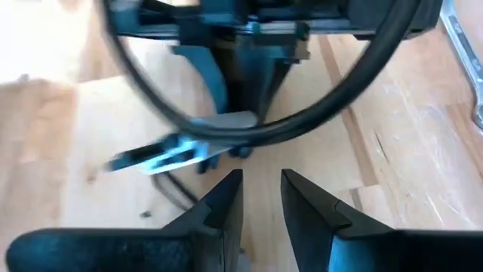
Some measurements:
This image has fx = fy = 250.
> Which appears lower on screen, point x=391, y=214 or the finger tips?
point x=391, y=214
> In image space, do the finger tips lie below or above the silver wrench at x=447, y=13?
below
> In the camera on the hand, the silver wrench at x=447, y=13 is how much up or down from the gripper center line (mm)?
up 83
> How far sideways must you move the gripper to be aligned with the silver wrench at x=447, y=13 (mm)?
right 157
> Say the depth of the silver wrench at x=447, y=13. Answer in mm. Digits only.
199
